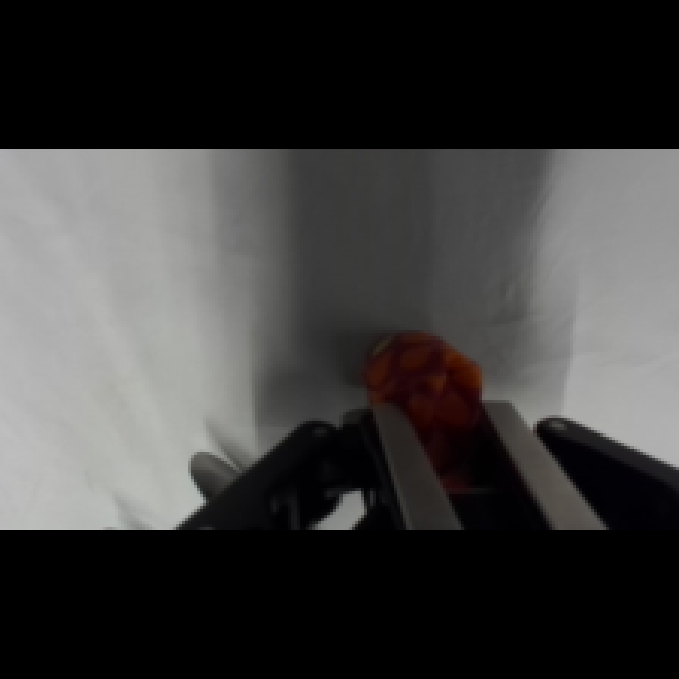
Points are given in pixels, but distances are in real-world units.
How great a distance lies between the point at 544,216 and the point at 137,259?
16.5 cm

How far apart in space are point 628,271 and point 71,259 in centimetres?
22.9

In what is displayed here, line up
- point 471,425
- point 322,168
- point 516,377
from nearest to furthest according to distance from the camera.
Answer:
point 471,425 → point 322,168 → point 516,377

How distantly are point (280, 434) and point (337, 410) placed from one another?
0.093 feet

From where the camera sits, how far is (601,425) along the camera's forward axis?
0.169 meters

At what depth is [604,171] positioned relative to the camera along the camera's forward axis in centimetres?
14.6

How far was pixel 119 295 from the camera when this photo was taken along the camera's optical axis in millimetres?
150

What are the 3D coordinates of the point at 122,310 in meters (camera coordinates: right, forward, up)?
(-0.090, 0.151, 0.014)

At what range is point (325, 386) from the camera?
0.161 metres

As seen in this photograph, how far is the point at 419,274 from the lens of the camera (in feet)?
0.498

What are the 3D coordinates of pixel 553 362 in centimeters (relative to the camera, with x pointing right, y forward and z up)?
(9.4, 16.2, -0.8)

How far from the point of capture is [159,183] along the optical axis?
0.464 feet

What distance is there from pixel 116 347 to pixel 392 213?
12.7cm

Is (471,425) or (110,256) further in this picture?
(110,256)

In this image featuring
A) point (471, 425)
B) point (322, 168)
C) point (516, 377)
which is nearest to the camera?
point (471, 425)

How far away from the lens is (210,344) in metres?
0.155

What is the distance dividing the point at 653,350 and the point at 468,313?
85mm

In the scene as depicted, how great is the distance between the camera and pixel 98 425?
0.531ft

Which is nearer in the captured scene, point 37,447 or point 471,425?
point 471,425

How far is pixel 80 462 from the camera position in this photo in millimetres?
165

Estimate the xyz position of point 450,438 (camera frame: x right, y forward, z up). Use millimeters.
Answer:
(33, 110, -28)

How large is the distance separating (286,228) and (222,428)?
0.091 metres
